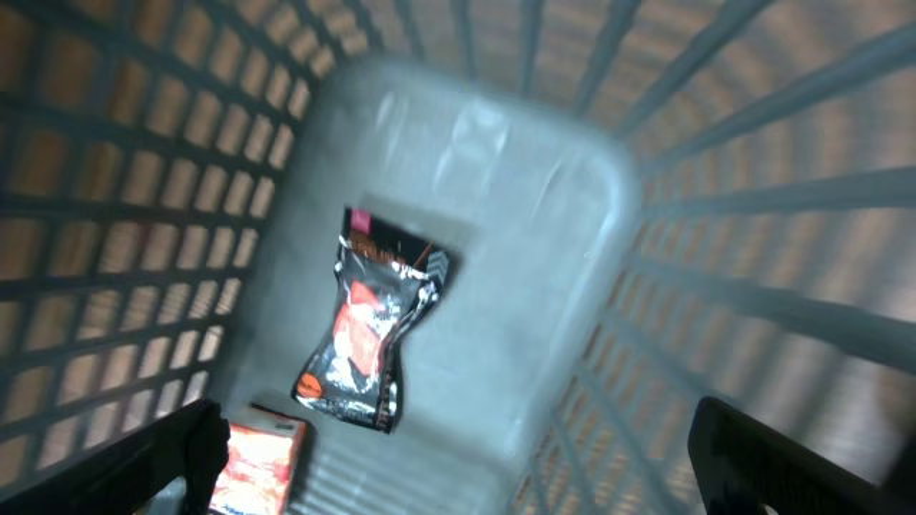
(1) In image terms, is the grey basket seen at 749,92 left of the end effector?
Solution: Nope.
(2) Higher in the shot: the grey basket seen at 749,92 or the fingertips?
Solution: The grey basket seen at 749,92.
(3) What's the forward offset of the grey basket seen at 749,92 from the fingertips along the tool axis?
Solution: 10.1 centimeters.
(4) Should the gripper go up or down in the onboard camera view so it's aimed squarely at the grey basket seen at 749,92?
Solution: Up.
